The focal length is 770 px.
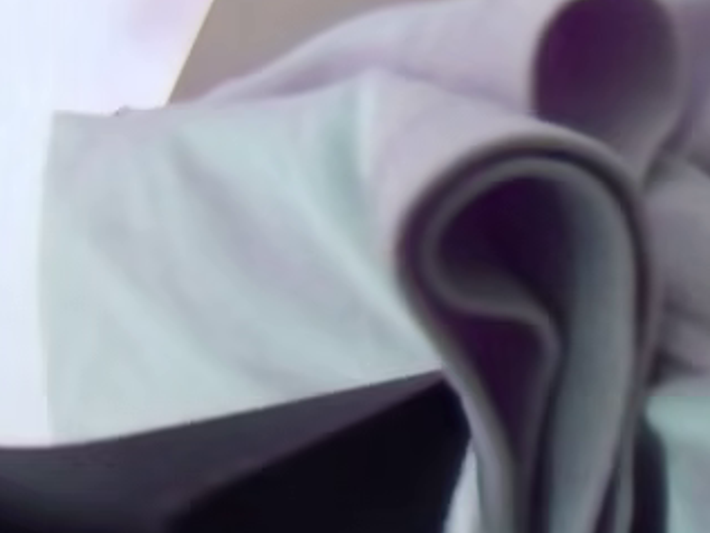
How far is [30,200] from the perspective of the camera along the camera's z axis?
12.91 inches

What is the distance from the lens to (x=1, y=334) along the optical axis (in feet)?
1.27

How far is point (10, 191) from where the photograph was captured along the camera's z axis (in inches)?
12.68

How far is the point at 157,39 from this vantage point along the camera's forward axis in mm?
294

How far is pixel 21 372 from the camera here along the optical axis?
1.354ft

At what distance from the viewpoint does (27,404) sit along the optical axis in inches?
17.16

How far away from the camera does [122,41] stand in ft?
0.95

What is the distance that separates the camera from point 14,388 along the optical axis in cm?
42.1

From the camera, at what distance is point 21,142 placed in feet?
1.00
